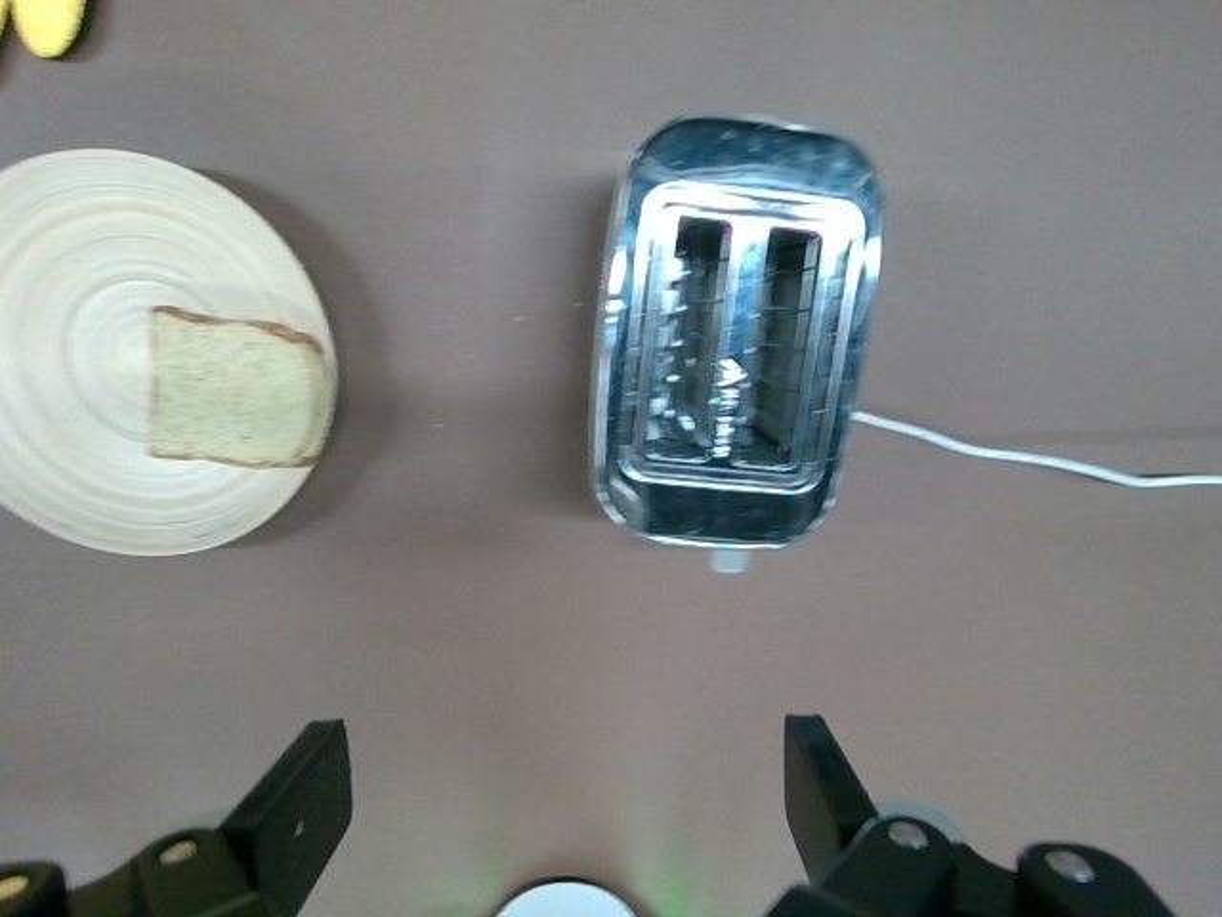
What does the toaster measure across? Answer in a sentence.
=> It's about 15.6 cm across.
Give an estimate of the overall length of the toaster. Tell me briefly.
=> Best guess, 24.4 cm.
